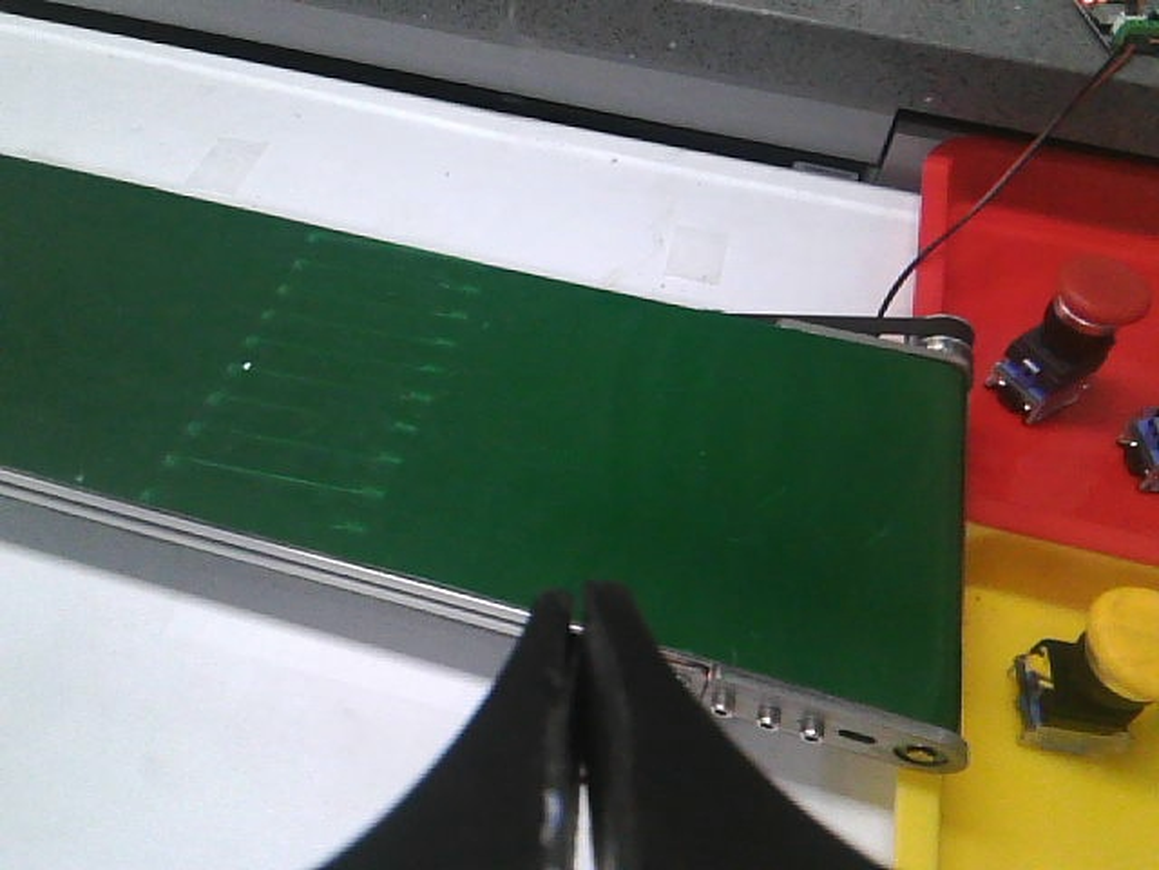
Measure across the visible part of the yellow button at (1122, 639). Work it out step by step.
Physical size ≈ 3.4 cm
Endpoints: (1122, 588), (1122, 696)
Size in the image = 696 − 588 = 108 px
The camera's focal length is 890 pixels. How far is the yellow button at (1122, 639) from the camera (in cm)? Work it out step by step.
Distance = focal length × physical size ÷ size in the image = 890 × 3.4 ÷ 108 = 28.0 cm
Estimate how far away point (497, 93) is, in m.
0.551
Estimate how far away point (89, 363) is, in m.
0.342
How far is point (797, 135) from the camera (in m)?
0.517
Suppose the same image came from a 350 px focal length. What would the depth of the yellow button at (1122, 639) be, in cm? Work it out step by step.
Distance = focal length × physical size ÷ size in the image = 350 × 3.4 ÷ 108 = 11.0 cm
